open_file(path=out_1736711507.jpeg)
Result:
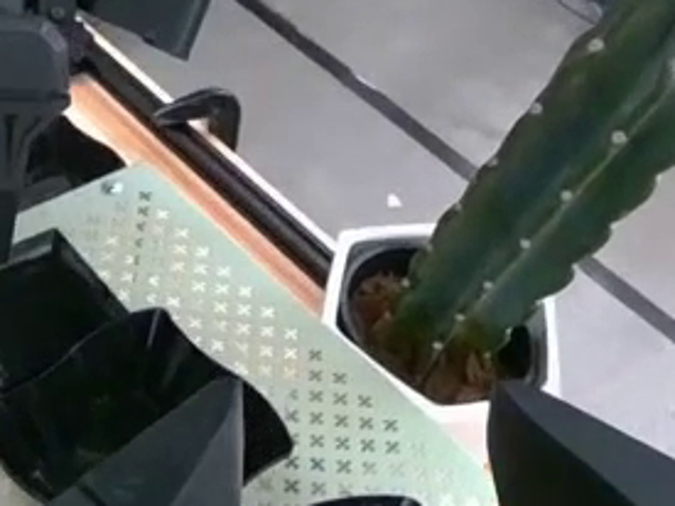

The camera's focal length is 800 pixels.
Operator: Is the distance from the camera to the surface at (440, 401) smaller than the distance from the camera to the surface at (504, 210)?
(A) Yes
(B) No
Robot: B
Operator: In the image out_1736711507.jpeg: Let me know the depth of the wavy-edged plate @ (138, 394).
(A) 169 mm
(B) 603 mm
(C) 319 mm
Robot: C
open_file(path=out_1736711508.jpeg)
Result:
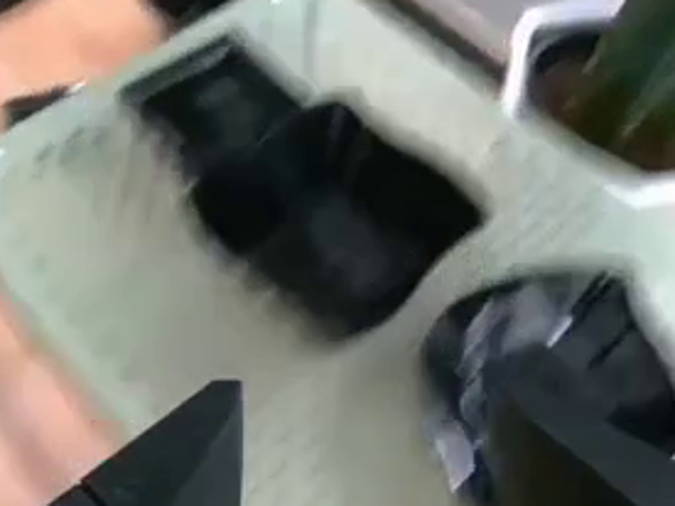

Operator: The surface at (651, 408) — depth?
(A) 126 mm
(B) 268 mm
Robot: B
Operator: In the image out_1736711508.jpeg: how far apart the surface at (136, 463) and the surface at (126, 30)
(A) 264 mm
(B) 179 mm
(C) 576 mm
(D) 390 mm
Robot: C
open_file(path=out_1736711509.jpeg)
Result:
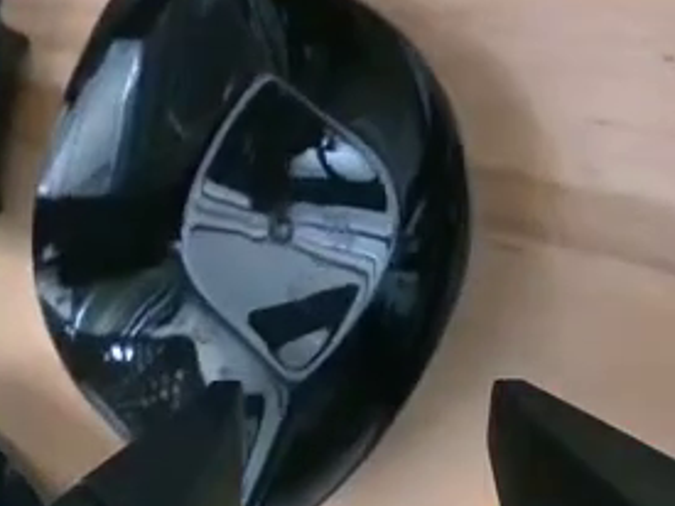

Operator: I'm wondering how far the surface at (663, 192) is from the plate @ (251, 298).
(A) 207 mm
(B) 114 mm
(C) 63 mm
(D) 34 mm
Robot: C
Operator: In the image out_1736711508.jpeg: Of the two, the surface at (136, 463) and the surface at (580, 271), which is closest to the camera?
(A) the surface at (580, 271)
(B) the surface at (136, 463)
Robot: B
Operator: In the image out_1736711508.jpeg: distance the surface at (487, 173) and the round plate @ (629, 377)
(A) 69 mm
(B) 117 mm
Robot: B
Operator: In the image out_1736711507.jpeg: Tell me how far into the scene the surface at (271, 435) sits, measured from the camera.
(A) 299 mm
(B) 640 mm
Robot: A
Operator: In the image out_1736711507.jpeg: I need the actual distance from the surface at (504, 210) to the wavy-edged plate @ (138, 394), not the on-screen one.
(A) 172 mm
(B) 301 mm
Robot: A
